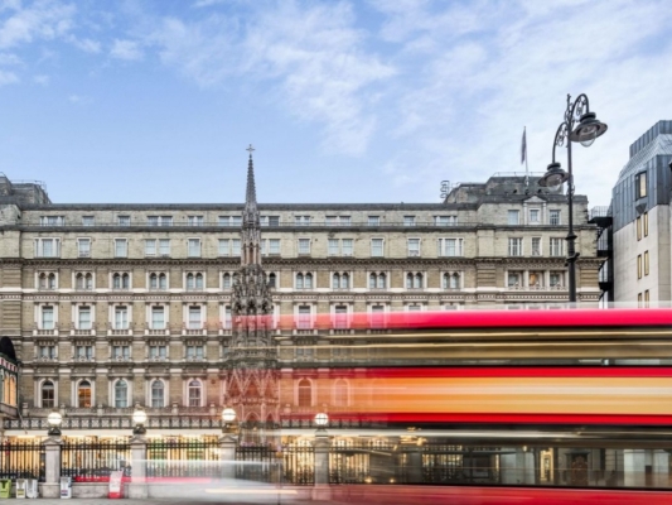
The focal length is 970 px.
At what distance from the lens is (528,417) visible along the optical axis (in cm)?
1549

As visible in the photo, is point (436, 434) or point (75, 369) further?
point (75, 369)

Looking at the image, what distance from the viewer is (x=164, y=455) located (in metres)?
43.4

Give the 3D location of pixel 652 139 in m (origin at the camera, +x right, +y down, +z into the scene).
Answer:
(25.27, -9.01, 77.84)

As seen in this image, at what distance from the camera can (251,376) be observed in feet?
77.7

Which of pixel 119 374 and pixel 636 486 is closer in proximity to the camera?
pixel 636 486

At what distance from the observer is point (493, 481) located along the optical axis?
15.5 meters

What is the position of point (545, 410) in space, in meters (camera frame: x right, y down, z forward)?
(3.32, 2.51, 15.47)

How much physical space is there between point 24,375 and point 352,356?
67635 mm

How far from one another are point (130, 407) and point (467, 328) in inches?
2596

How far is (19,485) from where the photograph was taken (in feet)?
131

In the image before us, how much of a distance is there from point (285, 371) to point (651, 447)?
250 inches

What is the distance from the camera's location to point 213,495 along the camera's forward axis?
64.0 ft

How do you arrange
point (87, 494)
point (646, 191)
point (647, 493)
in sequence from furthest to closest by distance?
point (646, 191) > point (87, 494) > point (647, 493)

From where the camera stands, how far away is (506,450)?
1550cm

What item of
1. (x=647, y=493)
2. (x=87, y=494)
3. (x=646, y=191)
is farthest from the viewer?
(x=646, y=191)

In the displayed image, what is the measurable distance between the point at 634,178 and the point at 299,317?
207ft

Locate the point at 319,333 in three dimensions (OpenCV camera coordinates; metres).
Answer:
(-0.29, 1.44, 17.26)

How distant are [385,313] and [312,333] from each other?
1.38 m

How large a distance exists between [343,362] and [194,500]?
18.2 feet

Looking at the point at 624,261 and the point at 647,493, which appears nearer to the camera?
the point at 647,493

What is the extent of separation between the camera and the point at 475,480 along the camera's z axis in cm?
1557

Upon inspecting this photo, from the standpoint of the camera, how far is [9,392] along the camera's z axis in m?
76.1
